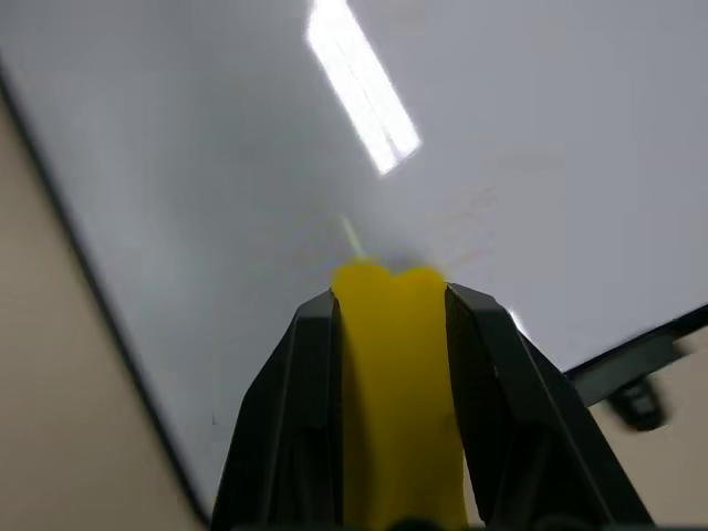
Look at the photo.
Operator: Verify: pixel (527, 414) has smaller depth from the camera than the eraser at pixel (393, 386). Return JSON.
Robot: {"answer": true}
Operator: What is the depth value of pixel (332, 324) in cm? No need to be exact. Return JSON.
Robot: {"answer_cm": 8}
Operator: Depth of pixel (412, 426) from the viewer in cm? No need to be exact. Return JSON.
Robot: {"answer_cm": 8}
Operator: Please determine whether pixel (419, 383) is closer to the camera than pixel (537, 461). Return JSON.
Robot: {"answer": false}
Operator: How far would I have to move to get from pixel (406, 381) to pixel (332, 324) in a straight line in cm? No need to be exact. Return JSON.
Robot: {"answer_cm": 2}
